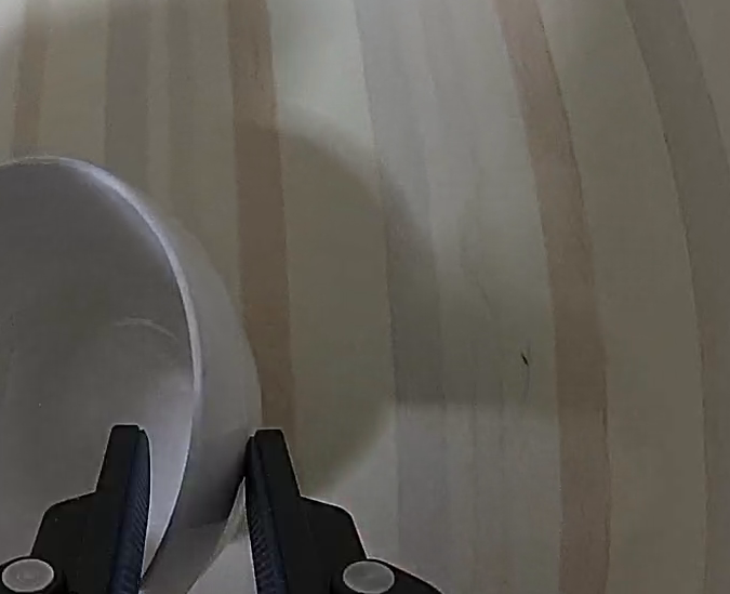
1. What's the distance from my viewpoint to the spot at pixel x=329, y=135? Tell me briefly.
Around 18.6 cm.
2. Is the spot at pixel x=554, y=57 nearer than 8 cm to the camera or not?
no
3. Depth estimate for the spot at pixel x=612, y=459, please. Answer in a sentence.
That's 16.0 cm.
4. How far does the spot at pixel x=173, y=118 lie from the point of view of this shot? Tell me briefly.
About 19.6 cm from the camera.
